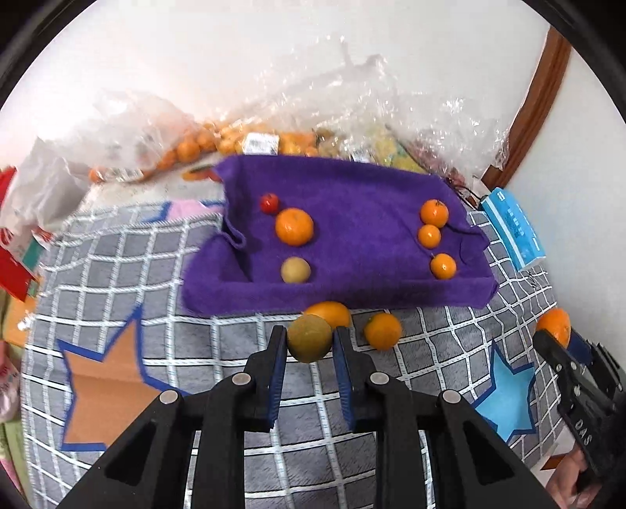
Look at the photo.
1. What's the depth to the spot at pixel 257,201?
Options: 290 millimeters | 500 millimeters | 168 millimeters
290 millimeters
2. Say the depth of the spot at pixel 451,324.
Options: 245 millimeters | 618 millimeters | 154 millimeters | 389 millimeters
245 millimeters
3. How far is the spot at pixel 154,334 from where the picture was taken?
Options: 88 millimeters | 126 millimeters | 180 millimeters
180 millimeters
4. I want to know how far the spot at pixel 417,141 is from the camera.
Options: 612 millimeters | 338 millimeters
338 millimeters
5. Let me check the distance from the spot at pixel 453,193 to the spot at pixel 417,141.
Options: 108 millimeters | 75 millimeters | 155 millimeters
108 millimeters
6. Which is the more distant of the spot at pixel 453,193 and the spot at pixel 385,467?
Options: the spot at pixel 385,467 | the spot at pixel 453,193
the spot at pixel 453,193
